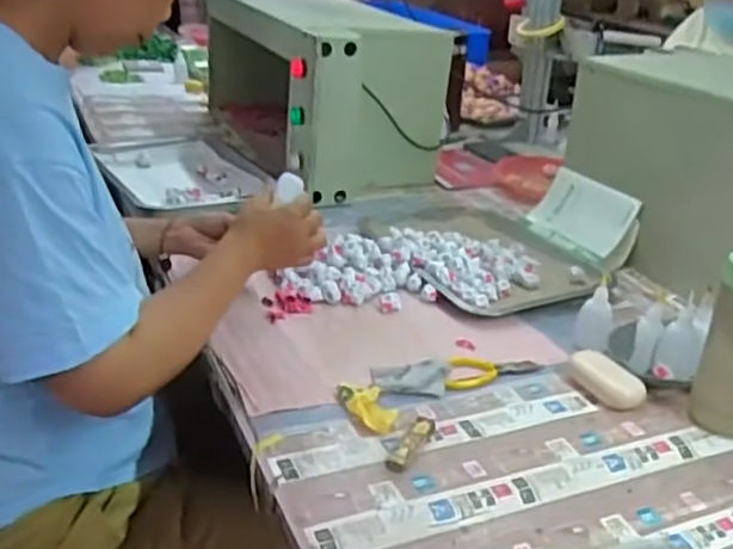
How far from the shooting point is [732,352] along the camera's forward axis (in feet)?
2.532

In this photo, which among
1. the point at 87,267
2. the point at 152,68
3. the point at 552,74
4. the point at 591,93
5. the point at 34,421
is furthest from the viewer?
the point at 152,68

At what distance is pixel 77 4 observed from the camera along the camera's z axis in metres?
0.739

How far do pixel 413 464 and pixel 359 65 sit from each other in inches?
28.22

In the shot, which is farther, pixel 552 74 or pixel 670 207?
pixel 552 74

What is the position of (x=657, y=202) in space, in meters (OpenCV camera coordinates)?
(0.401, -0.100, 1.074)

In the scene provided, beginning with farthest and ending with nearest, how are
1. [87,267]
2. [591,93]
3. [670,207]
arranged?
[591,93], [670,207], [87,267]

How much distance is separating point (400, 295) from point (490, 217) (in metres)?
0.371

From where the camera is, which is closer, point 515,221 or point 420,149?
point 515,221

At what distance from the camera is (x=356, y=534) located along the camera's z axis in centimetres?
63.4

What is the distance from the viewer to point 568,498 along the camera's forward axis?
0.701m

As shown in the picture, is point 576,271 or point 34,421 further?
point 576,271

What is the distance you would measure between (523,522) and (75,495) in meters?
0.454

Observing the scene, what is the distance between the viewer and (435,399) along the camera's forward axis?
0.810 metres

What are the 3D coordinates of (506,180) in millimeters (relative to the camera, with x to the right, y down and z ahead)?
(251, -168, 1404)

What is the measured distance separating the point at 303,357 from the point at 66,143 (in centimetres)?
33.1

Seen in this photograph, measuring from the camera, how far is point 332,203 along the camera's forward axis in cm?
128.2

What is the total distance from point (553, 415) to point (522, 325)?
0.599 ft

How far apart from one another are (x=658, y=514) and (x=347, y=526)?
28.7cm

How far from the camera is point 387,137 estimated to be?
1334 millimetres

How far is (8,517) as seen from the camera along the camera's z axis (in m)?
0.807

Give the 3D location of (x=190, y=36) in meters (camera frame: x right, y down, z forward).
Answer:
(-0.514, -0.695, 2.323)

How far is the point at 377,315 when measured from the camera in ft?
3.126
